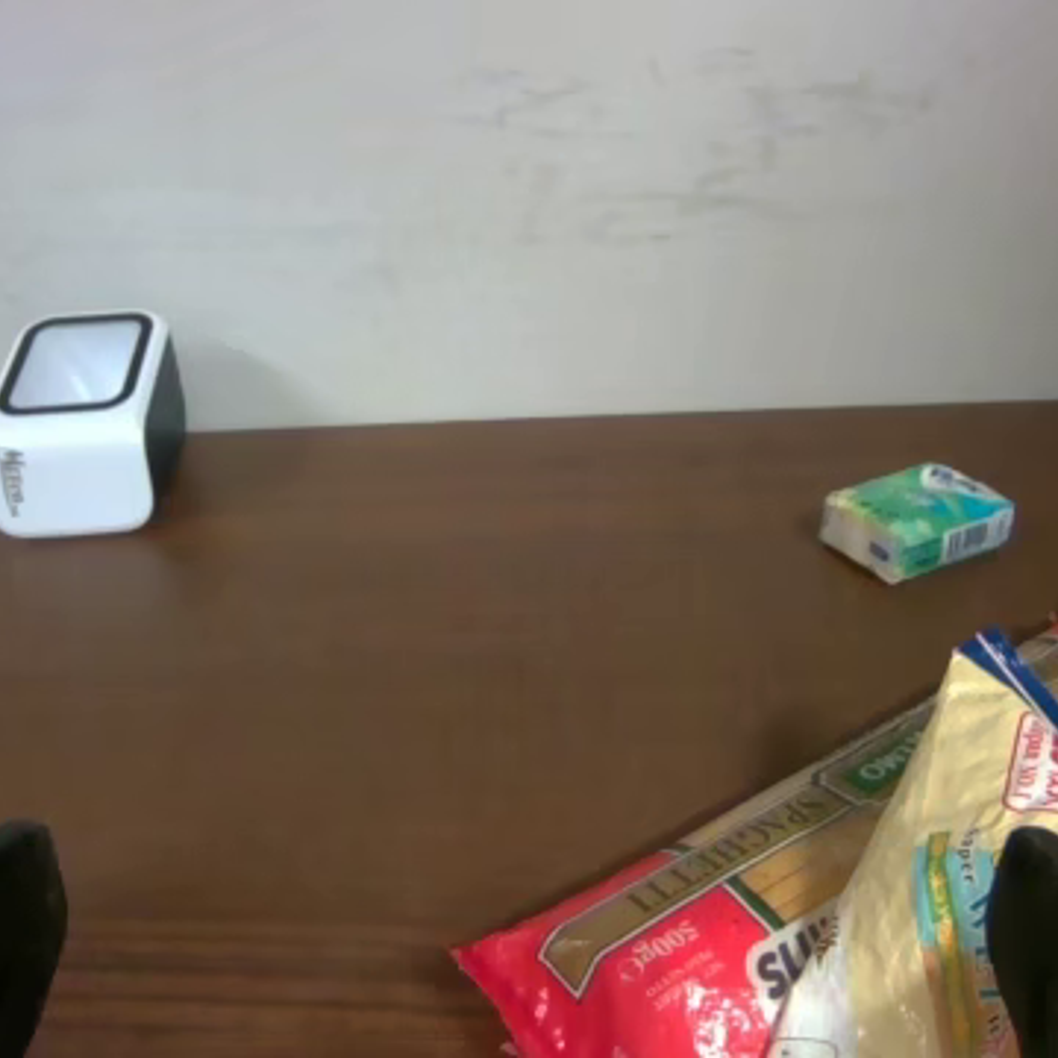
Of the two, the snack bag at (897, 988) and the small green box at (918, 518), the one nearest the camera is the snack bag.
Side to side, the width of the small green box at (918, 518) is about 8.5 cm.
